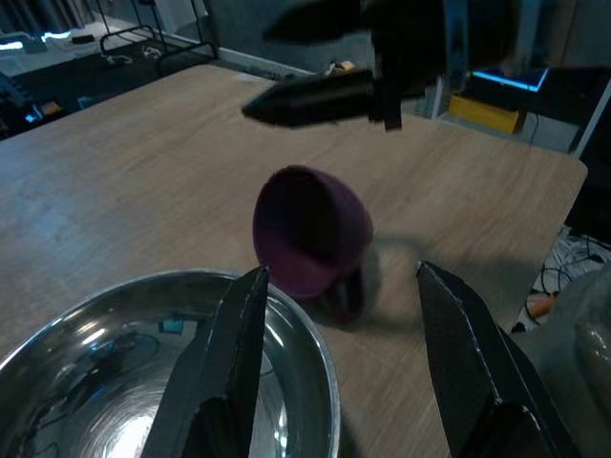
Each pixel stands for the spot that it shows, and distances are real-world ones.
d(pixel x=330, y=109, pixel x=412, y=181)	222 mm
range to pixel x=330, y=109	226 mm
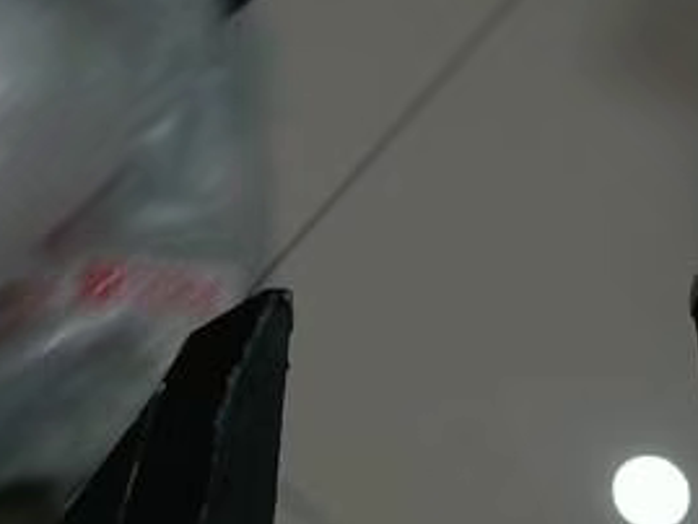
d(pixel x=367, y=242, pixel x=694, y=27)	340 mm
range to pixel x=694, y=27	872 mm
